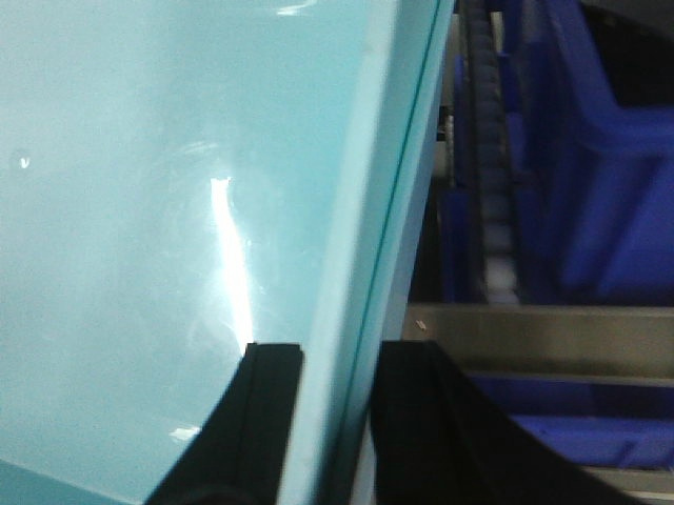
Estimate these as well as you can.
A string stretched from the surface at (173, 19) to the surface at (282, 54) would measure 4.7 centimetres.
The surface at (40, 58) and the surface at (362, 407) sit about 20.8 centimetres from each other.
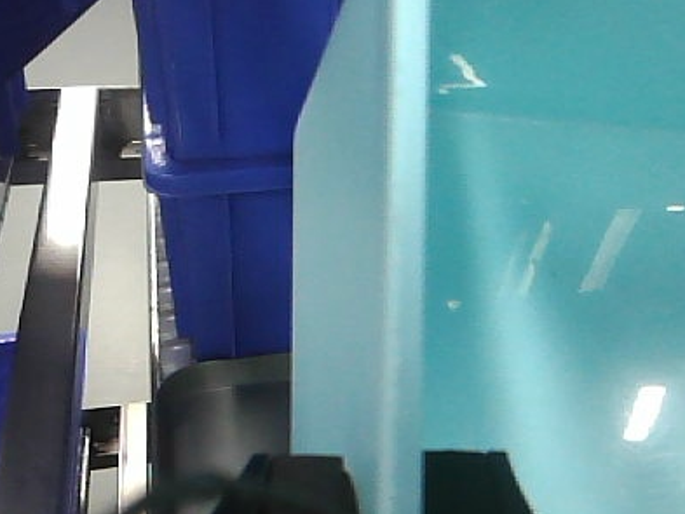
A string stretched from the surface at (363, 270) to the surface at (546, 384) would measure 9.3 centimetres.
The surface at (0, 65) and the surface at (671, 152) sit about 44.8 centimetres from each other.
